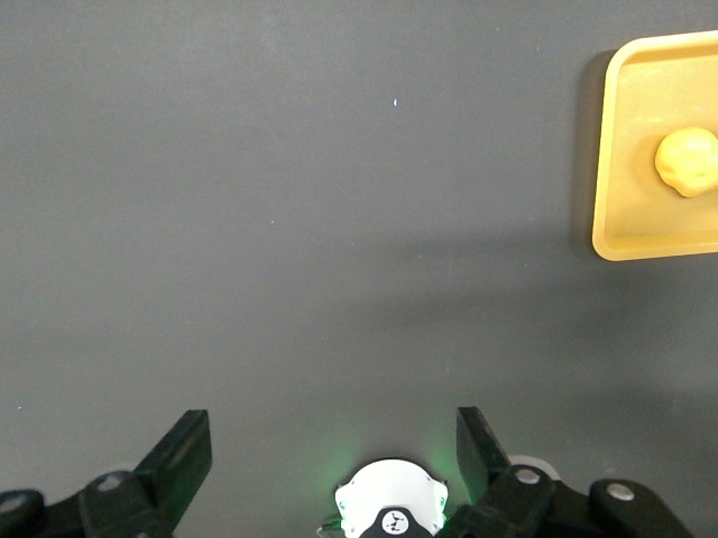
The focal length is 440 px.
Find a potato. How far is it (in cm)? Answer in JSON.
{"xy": [689, 161], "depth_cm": 50.4}
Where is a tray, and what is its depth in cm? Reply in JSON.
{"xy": [611, 168], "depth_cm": 54.9}
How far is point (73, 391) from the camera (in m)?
0.660
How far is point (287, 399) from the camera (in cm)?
66.5
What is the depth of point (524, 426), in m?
0.682
